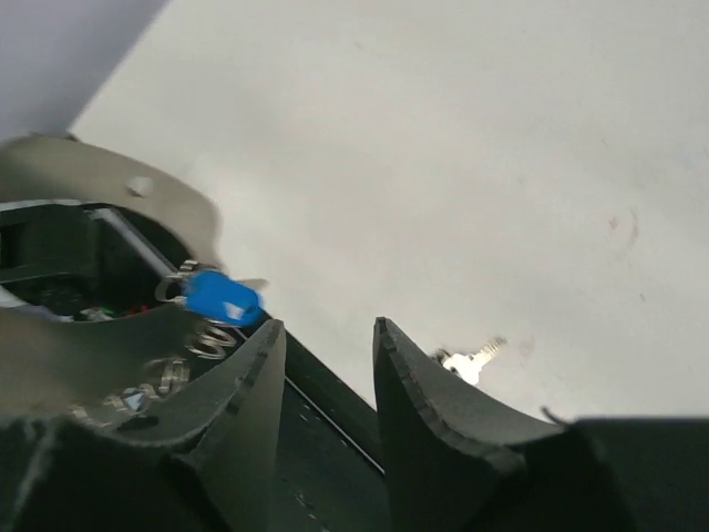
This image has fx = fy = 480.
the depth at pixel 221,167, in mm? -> 512 millimeters.
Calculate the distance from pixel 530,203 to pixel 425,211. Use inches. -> 3.4 inches.
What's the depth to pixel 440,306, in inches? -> 15.9 inches.
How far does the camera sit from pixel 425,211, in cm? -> 42.9 centimeters.
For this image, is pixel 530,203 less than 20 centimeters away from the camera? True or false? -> False.
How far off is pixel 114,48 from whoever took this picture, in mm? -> 631 millimeters.
